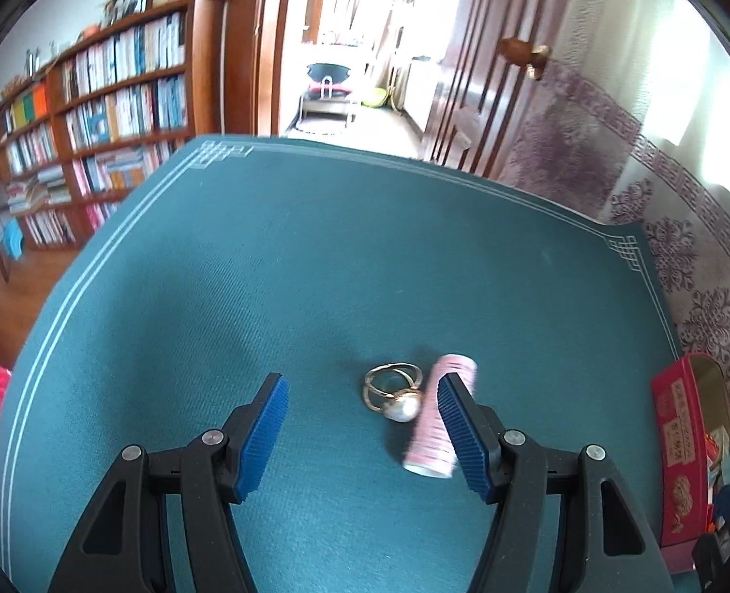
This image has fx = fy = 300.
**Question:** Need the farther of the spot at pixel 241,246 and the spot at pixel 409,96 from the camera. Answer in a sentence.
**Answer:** The farther one is the spot at pixel 409,96.

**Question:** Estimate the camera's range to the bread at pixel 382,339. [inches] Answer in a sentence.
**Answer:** I'd need a view that shows the bread, and this one doesn't.

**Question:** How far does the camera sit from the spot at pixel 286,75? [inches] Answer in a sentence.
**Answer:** It's 70.0 in away.

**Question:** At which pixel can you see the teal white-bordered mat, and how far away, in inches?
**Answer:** 317,269, 9.0 in

